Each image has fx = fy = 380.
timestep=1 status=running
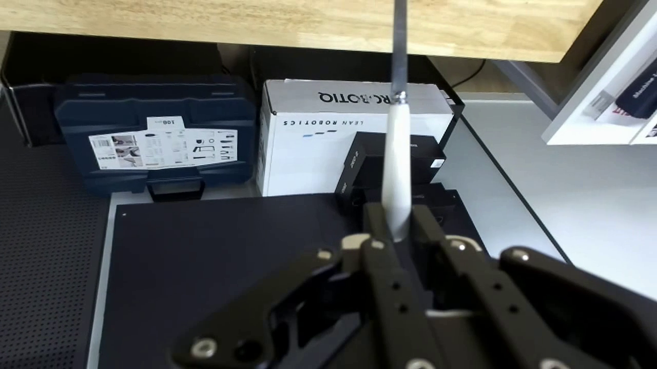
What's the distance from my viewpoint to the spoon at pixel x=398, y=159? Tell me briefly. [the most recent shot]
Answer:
Roughly 15.7cm from the viewpoint.
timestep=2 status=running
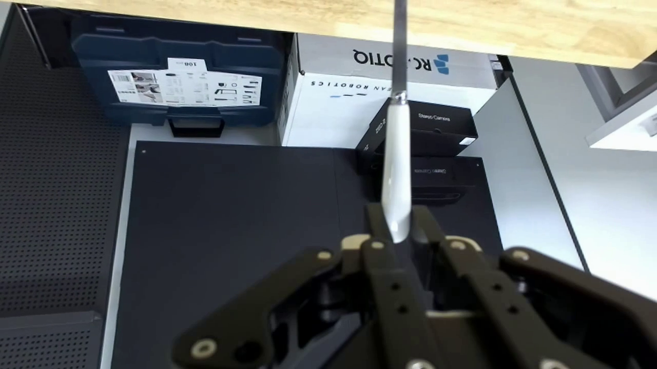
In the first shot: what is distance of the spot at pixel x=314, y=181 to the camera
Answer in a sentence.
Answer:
Its depth is about 92.0cm.
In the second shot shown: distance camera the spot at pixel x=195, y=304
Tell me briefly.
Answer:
Close to 73.3cm.
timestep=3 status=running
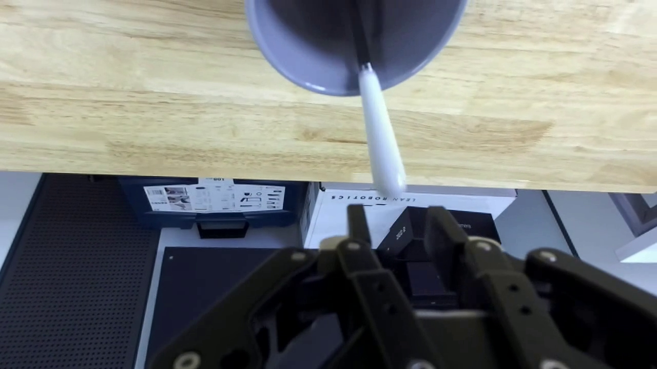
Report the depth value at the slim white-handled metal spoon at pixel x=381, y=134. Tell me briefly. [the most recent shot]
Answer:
Estimated at 13.9cm.
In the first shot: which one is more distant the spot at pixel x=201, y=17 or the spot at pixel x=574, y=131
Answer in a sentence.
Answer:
The spot at pixel x=574, y=131 sits farther back.
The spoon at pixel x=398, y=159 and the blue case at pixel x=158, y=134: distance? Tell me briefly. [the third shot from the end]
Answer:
Roughly 74.7cm.
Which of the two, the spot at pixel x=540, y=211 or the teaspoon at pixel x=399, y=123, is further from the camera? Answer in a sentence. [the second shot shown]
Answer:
The spot at pixel x=540, y=211 is deeper.
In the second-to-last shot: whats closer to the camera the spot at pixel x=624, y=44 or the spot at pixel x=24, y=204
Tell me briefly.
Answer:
Going with the spot at pixel x=624, y=44.
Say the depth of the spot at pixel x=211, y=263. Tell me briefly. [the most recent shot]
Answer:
86.1cm, roughly.
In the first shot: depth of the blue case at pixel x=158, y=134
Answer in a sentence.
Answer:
Its depth is about 78.8cm.
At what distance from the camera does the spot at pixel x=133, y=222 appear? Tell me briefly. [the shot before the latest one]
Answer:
Depth: 76.2cm.
